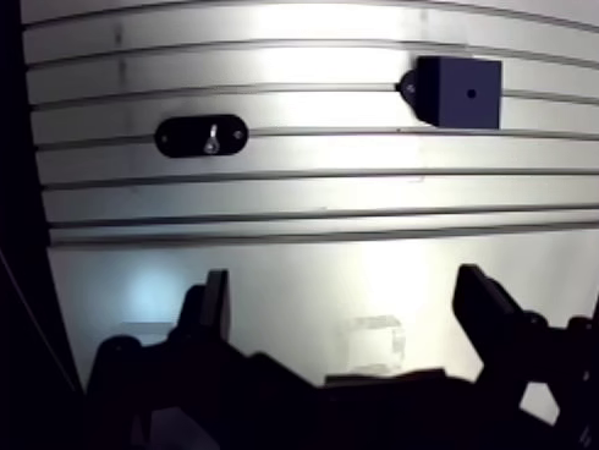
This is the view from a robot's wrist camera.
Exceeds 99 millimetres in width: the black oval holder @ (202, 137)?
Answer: No
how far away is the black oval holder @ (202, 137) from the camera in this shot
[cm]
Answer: I'd estimate 50.5 centimetres.
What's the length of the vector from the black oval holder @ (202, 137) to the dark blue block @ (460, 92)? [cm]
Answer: Estimated: 28.0 centimetres.
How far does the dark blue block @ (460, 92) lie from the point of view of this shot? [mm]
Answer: Depth: 436 millimetres.
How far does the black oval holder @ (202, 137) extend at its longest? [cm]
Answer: 10.4 centimetres end to end.
